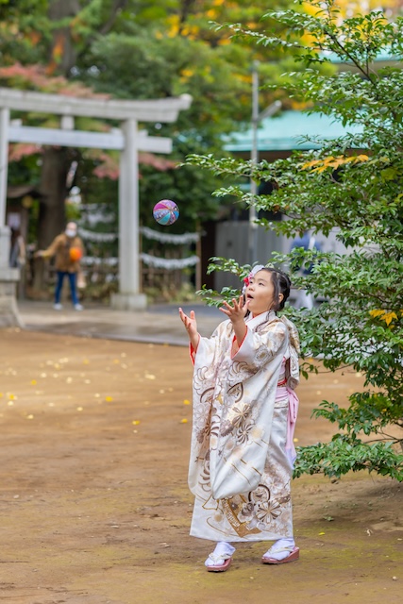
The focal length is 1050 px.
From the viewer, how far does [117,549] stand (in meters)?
5.61

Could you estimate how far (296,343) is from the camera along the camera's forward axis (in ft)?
17.8

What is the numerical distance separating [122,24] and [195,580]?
84.8 ft

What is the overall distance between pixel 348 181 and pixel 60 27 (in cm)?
2209

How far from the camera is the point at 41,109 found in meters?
22.6

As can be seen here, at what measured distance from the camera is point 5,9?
24.5m

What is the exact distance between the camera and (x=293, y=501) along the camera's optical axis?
6750 mm

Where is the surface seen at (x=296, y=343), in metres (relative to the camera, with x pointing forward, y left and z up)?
(5.43, -0.49, -0.22)

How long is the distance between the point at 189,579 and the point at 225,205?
24.3 metres

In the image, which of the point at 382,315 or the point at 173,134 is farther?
the point at 173,134

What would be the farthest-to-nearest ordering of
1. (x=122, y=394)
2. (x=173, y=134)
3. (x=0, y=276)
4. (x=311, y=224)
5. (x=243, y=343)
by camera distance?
(x=173, y=134) → (x=0, y=276) → (x=122, y=394) → (x=311, y=224) → (x=243, y=343)

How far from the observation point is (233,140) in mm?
27688

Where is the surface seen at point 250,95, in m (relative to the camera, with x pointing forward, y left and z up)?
(29.22, -1.37, 5.74)

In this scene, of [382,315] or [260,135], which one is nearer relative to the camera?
[382,315]

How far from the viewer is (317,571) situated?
5.12m

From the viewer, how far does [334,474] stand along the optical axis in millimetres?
5887

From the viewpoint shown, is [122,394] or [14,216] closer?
[122,394]

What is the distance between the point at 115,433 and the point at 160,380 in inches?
137

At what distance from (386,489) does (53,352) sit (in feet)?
31.1

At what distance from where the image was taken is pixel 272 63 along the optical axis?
28375 millimetres

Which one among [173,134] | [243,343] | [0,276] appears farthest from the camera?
[173,134]

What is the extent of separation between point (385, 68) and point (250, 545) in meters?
2.88

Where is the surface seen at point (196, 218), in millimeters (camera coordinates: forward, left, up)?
(27281, 123, 2171)
